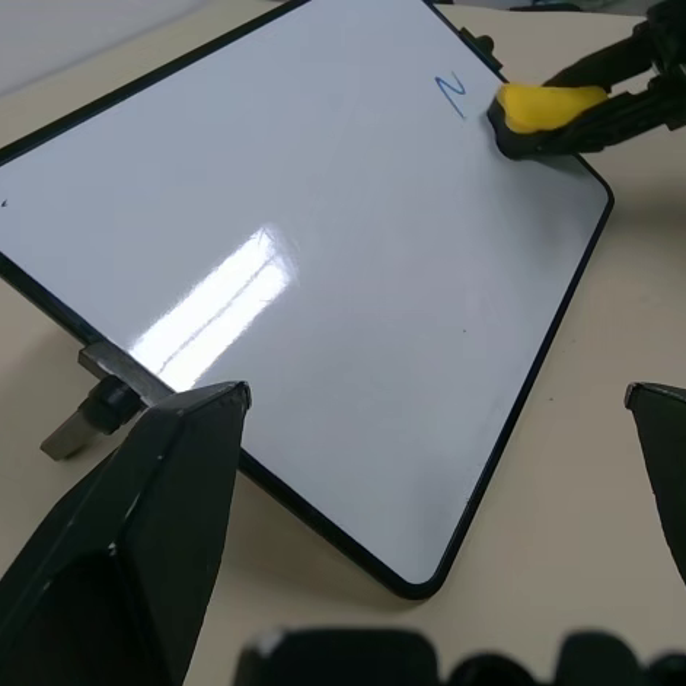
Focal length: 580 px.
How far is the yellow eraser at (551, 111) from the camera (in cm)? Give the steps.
Actual size ≈ 2.4 cm
Endpoints: (551, 130), (553, 87)
Size in pixels = √((553 - 551)² + (130 - 87)²) = 43 px
Distance from the camera = focal length · actual size / size in pixels = 580 · 2.4 / 43 = 32.4 cm
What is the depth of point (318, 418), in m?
0.20
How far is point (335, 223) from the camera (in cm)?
23.6
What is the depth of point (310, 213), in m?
0.23
